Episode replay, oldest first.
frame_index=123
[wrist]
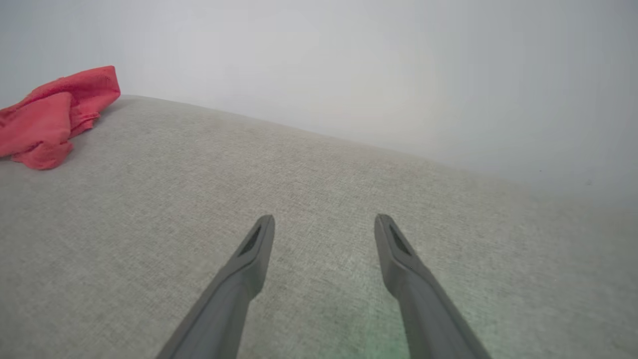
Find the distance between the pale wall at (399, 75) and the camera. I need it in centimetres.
37.6
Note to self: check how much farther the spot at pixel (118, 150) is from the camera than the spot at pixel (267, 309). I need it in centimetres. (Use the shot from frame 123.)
13.1
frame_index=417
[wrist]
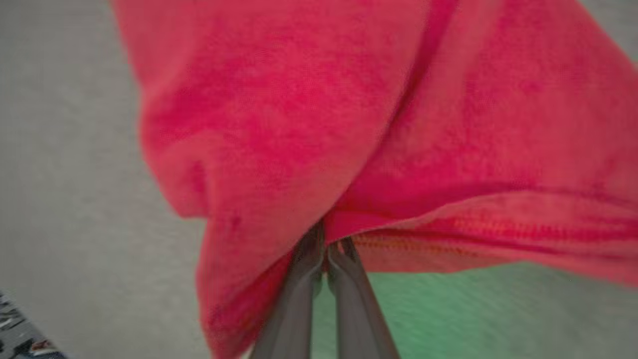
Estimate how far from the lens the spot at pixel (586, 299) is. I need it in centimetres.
9.4
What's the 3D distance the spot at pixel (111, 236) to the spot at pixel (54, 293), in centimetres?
5.8
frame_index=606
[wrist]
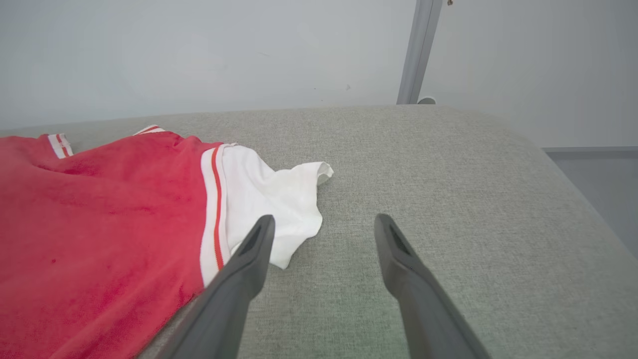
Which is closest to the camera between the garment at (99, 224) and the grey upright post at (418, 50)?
garment
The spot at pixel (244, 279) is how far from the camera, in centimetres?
7.7
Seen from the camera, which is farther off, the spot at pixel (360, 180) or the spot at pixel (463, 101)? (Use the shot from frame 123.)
spot at pixel (463, 101)
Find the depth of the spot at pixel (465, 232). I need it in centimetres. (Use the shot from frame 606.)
19.3
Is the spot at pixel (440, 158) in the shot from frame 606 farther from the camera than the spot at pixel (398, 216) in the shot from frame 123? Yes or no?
yes
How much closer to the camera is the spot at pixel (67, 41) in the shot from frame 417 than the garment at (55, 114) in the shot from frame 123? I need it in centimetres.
11.0
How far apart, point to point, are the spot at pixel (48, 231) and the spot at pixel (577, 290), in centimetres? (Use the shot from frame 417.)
27.7
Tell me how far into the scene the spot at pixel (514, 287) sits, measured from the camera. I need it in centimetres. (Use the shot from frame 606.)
16.4
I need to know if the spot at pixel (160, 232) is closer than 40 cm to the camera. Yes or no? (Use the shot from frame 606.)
yes
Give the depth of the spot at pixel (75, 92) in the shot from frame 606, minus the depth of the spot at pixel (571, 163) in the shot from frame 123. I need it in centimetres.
10.0
